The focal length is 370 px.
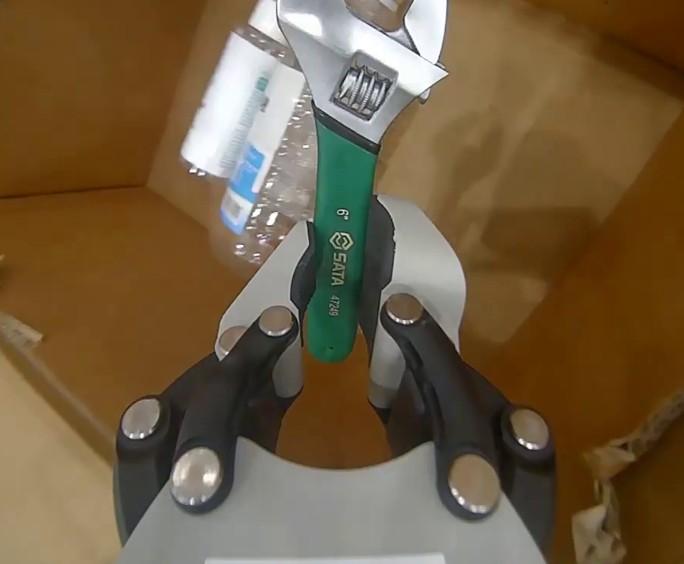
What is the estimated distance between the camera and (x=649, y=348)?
111mm

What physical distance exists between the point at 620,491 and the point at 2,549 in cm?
19.9

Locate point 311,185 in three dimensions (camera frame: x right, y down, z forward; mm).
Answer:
(-15, -45, 168)

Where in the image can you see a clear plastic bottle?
(250, 142)

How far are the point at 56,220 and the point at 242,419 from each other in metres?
0.21

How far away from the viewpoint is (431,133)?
197 mm

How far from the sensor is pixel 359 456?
18.3cm

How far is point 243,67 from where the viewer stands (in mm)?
190

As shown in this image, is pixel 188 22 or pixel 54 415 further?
pixel 188 22

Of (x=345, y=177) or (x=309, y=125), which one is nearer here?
(x=345, y=177)

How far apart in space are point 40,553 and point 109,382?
0.06m

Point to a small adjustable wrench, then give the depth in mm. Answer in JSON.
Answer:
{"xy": [343, 199], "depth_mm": 100}

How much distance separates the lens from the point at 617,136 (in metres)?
0.17

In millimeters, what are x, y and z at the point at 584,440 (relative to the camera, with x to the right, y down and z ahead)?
(77, 51, 119)

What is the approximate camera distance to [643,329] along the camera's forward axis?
0.386 ft

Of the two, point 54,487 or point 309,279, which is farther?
point 54,487

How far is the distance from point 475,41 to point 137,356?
0.747ft

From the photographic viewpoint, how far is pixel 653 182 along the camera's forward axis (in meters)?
0.15

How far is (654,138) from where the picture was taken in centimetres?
16.0
